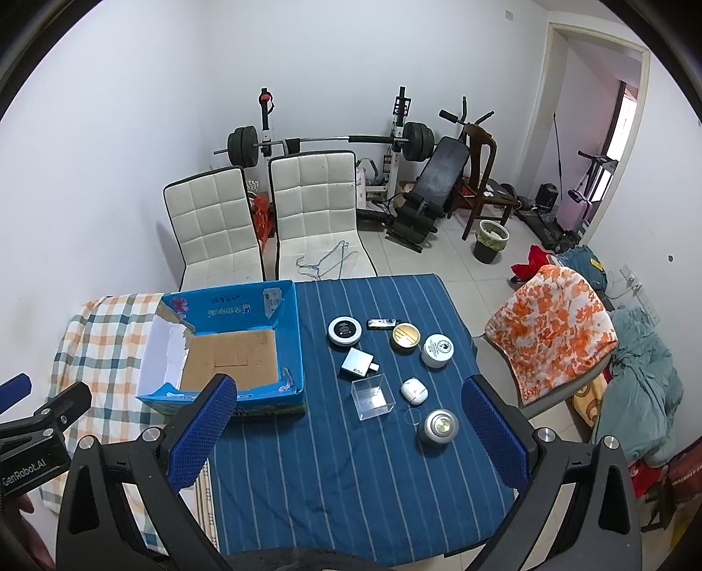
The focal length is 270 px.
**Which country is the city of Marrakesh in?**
Marrakesh is in Morocco.

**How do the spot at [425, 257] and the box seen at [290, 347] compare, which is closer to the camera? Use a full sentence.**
For the spot at [425, 257] versus the box seen at [290, 347], closer to the camera is the box seen at [290, 347].

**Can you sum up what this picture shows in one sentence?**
A two-armed gripper setup faces a cloth-covered table holding a box and several small containers, in a white-walled room with chairs and exercise equipment.

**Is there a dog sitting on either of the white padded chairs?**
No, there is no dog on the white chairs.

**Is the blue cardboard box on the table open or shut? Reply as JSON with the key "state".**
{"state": "open"}

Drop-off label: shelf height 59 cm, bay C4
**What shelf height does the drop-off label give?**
59 cm

